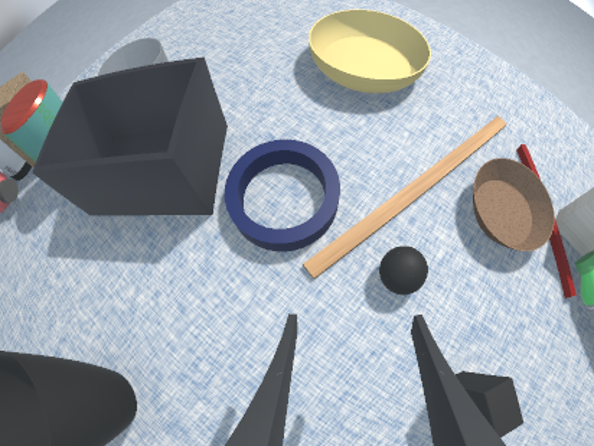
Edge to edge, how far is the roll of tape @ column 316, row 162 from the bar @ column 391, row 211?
about 1.1 centimetres
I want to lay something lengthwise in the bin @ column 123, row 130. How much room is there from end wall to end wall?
about 13.7 centimetres
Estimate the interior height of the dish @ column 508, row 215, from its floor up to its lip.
about 2.5 centimetres
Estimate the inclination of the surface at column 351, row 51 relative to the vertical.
about 90°
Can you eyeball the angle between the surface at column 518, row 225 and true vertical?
about 90°
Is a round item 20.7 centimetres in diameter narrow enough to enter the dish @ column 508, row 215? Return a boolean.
false
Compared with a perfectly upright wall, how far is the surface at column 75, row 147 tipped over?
about 0°
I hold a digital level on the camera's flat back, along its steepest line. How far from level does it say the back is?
about 21°
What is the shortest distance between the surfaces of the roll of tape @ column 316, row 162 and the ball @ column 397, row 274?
about 5.3 centimetres
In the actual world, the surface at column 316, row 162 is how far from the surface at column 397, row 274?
about 12.0 centimetres
